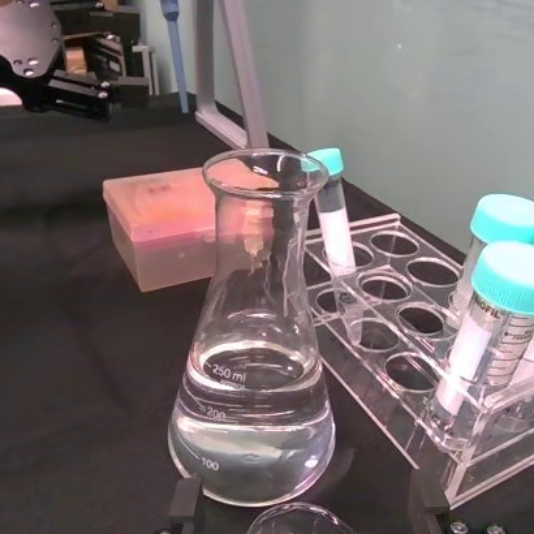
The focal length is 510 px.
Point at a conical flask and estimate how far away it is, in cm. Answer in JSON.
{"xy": [252, 426], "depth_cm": 21.9}
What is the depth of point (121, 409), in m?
0.285
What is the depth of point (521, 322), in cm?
19.8
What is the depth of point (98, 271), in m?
0.390
